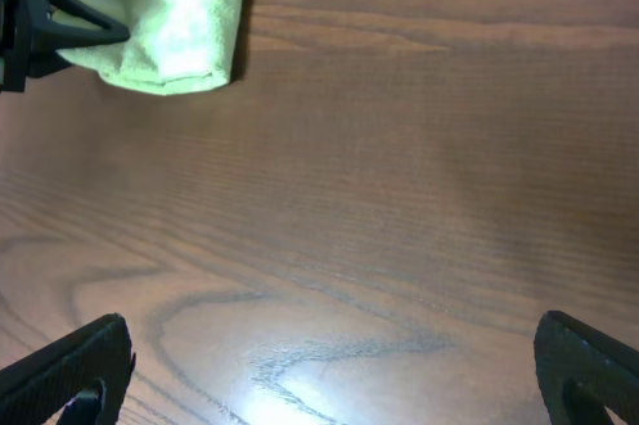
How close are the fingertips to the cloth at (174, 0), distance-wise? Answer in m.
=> ~0.316 m
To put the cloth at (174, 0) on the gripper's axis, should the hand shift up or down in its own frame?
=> up
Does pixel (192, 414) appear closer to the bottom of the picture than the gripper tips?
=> yes
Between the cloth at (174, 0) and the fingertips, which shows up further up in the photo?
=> the cloth at (174, 0)
